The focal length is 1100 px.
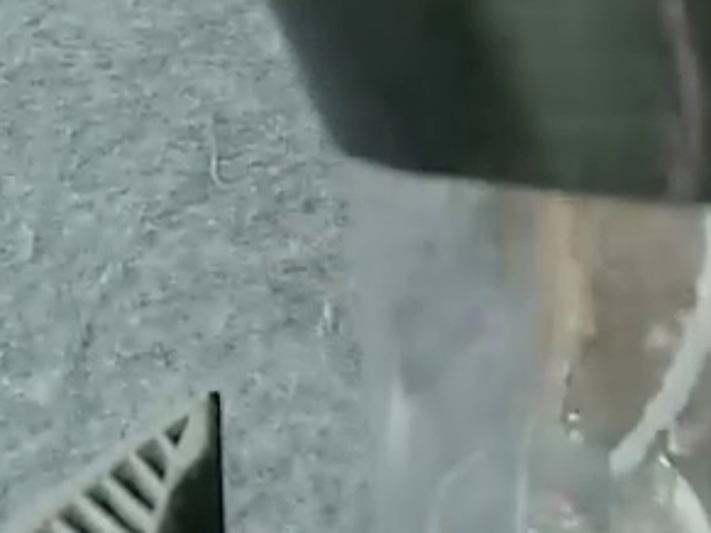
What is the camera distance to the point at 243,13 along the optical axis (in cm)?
35.4

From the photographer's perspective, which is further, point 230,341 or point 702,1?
point 230,341

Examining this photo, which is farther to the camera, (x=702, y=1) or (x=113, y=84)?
(x=113, y=84)

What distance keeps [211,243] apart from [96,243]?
0.102ft

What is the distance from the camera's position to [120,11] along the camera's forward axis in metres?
0.361

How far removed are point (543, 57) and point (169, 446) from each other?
6.8cm

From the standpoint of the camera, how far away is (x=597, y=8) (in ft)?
0.202

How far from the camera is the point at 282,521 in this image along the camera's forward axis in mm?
239

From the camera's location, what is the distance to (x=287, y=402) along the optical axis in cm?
25.7

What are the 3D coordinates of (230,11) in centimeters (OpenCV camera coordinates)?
(-4.0, -8.3, 35.6)

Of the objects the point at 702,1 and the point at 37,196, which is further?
the point at 37,196

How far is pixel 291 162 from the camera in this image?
0.307m

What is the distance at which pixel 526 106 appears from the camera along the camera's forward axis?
7.0 cm

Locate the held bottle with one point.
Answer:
(565, 409)

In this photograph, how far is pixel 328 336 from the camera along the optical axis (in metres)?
0.267

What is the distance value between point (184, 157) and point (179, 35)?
5.8 centimetres

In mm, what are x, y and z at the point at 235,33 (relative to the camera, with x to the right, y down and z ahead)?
(-38, -74, 348)

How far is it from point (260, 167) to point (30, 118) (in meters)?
0.076
